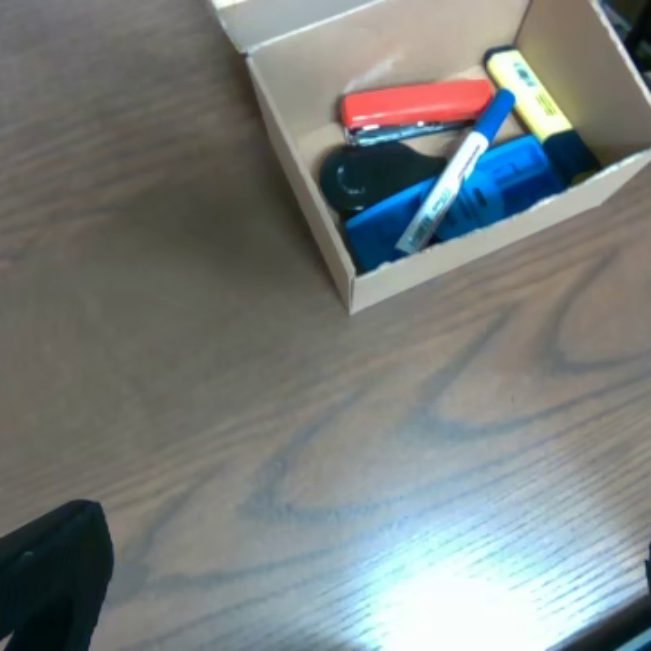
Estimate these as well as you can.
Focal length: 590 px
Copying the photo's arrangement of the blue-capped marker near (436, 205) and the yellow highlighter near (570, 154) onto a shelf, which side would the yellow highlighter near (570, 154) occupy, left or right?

right

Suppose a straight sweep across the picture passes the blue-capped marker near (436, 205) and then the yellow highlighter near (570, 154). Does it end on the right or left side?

right

